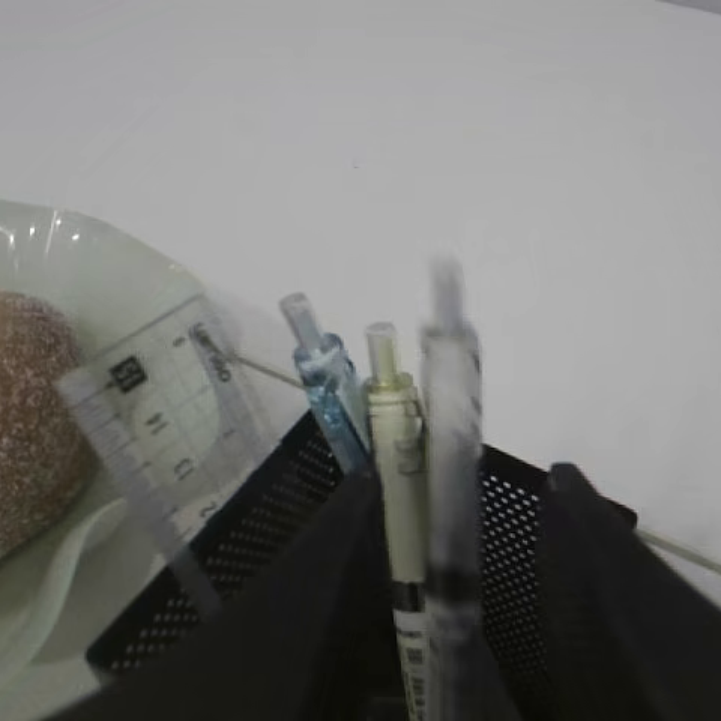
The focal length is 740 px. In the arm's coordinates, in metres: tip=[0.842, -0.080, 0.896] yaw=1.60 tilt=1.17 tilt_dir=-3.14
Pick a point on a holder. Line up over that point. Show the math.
Holder: pixel (511, 518)
Where the gripper would land: (425, 719)
Error right in the image ~ 0.014 m
Error up in the image ~ 0.015 m
Image right, in the arm's axes = (cos(yaw), sin(yaw)) = (cos(1.60), sin(1.60)) = (-0.029, 1.000)
Image up, in the arm's axes = (-sin(yaw), cos(yaw)) = (-1.000, -0.029)
Move = error right * image right + error up * image up = 0.014 * (-0.029, 1.000) + 0.015 * (-1.000, -0.029) = (-0.015, 0.014) m
New position = tip + move = (0.842, -0.080) + (-0.015, 0.014) = (0.827, -0.066) m
Distance to move = sqrt((-0.015)**2 + 0.014**2) = 0.021 m
Already lined up (within 0.02 m)? 0.021 >= 0.02, so no
